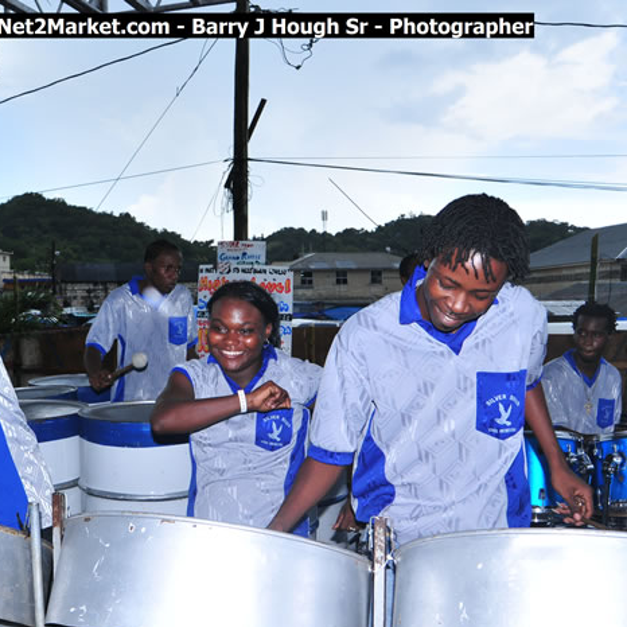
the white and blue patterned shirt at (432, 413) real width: 0.54m.
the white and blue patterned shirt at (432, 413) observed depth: 2.20m.
